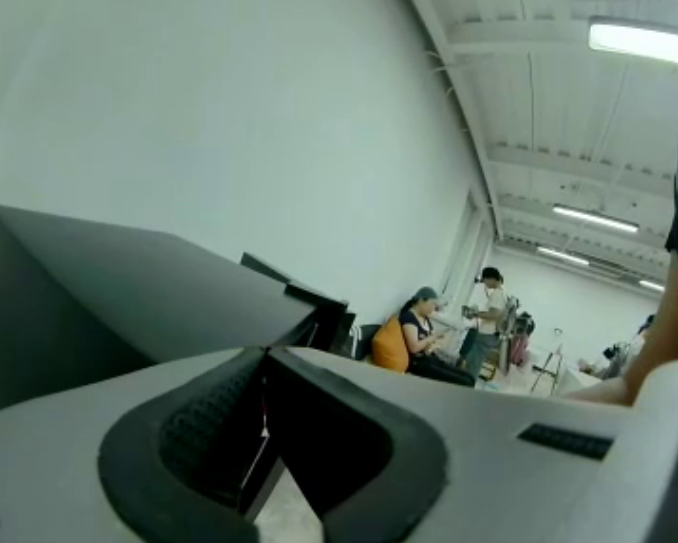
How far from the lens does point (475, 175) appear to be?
3306 millimetres

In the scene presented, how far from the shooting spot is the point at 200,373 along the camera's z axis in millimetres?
88

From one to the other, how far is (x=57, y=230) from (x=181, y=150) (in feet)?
2.011

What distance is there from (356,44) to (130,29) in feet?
3.449

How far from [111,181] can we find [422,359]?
2.404m

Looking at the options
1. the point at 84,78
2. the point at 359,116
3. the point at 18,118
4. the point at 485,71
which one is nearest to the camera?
the point at 18,118

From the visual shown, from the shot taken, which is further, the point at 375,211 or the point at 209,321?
the point at 375,211

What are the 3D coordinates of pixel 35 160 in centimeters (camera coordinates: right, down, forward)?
(-70.4, -23.1, 39.7)

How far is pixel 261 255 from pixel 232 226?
19.7cm

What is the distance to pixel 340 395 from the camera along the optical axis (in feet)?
0.275

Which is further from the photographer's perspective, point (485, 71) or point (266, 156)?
point (485, 71)

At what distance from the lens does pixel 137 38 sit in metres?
0.463

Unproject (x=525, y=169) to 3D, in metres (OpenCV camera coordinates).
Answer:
(2.192, -1.046, 3.060)

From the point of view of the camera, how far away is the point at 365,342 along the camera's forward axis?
83.52 inches

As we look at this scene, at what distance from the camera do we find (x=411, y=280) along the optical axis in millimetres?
2572

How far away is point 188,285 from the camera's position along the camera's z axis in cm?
26.7

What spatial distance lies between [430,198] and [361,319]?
3.704 feet

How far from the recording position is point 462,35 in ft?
5.204

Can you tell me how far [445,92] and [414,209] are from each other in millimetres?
1031

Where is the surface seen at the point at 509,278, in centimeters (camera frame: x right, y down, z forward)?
(273.9, 18.5, 458.8)

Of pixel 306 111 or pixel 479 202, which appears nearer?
pixel 306 111

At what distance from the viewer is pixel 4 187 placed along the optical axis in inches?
14.13

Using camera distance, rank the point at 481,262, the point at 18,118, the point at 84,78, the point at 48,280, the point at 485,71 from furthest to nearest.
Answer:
the point at 481,262, the point at 485,71, the point at 84,78, the point at 18,118, the point at 48,280
